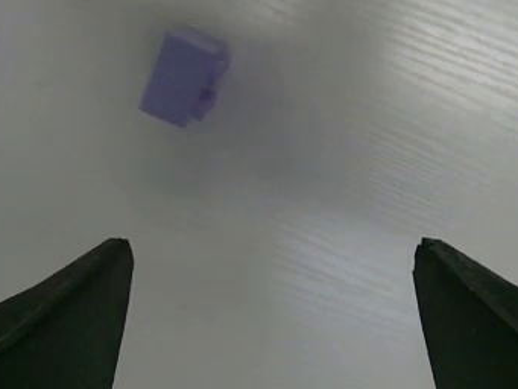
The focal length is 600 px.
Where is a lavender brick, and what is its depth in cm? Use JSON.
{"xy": [186, 76], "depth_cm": 22.1}
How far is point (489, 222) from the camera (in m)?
0.263
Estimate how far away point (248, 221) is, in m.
0.269
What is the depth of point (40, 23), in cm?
24.8
